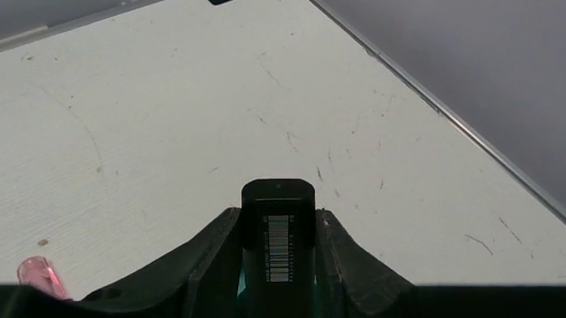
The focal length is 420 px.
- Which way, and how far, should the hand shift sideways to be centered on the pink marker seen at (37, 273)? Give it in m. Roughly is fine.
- 0.18 m to the left
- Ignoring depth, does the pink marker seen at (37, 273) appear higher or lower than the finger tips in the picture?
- lower
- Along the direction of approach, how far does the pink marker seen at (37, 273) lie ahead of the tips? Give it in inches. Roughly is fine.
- approximately 2 in
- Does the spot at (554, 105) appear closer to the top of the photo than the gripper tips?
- yes
